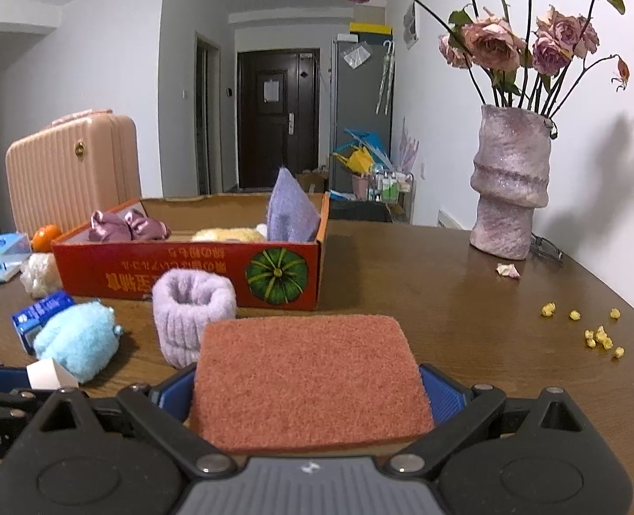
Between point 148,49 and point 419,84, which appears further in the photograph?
point 148,49

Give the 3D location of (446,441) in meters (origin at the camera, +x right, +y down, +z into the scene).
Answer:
(0.029, 0.039, 0.060)

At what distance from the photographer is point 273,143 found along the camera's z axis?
4.59m

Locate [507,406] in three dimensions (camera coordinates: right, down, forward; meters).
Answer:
(0.055, 0.041, 0.076)

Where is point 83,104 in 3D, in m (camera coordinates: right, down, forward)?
(-2.182, -1.516, 2.301)

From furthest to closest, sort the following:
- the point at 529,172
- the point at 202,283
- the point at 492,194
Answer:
the point at 492,194, the point at 529,172, the point at 202,283

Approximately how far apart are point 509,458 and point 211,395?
3.87 inches

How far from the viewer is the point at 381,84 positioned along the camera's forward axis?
8.705ft

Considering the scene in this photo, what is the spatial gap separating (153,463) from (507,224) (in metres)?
0.53

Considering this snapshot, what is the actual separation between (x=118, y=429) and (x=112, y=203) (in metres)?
0.57

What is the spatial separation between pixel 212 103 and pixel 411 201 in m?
2.96

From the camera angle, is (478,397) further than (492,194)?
No

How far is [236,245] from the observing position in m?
0.29

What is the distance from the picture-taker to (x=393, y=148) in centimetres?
266.7

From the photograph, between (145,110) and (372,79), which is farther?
(372,79)

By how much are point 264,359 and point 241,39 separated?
5082mm

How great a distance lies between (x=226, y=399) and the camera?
107mm

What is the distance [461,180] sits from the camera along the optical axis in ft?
3.96

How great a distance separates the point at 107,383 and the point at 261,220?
354 mm

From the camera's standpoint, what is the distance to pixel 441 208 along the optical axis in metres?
1.45

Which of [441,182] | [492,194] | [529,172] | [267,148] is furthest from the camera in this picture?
[267,148]

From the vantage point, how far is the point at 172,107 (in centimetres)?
265.0

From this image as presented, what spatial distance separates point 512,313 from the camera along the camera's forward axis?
318 mm
